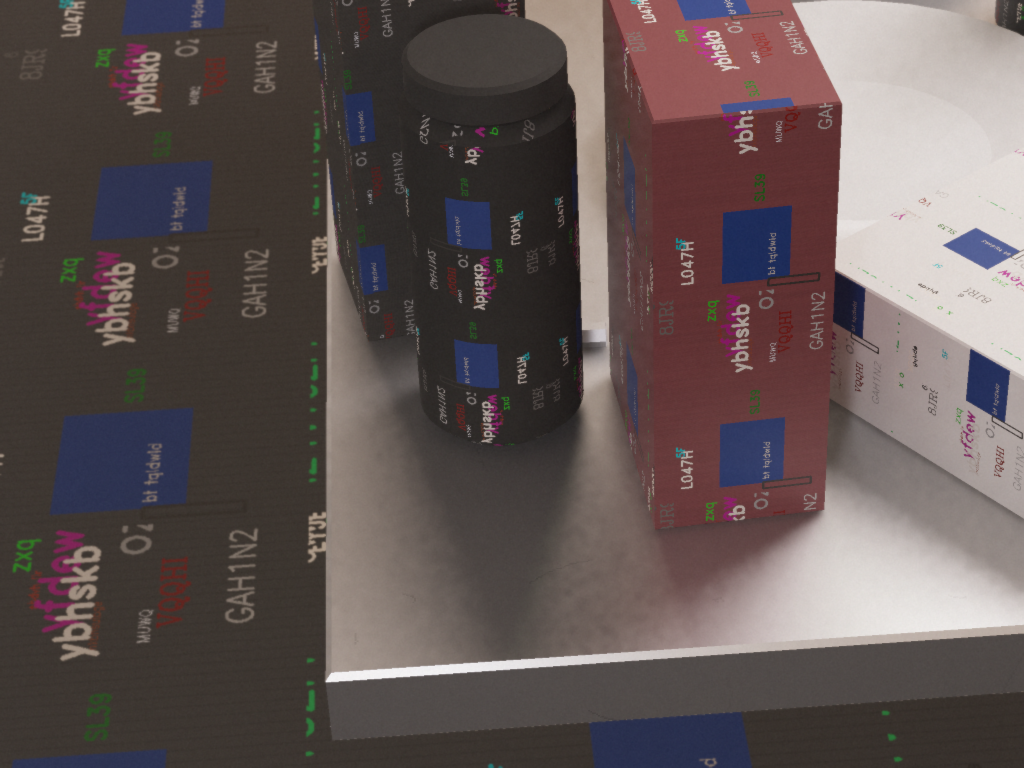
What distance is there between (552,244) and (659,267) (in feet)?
0.223

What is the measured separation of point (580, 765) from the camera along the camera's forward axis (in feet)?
5.288

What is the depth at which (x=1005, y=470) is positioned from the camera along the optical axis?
0.837 m

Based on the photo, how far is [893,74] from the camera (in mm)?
1084

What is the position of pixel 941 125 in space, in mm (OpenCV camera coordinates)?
(184, -111, 1050)

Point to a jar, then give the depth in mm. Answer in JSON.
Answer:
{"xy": [493, 227], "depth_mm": 824}

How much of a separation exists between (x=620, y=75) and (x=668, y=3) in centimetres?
3.0

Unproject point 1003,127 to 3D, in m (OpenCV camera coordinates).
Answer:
(0.209, -0.109, 1.041)

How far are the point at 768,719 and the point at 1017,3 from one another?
0.675 metres

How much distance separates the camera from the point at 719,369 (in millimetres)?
807

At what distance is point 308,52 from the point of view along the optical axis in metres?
2.429

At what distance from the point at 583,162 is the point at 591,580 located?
274 mm

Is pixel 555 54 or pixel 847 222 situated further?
pixel 847 222

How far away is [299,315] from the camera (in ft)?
6.734

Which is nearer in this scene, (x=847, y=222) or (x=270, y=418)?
(x=847, y=222)

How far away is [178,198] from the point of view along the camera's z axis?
2.213 m

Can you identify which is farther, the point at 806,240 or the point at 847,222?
the point at 847,222

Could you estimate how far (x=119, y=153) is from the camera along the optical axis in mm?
2283
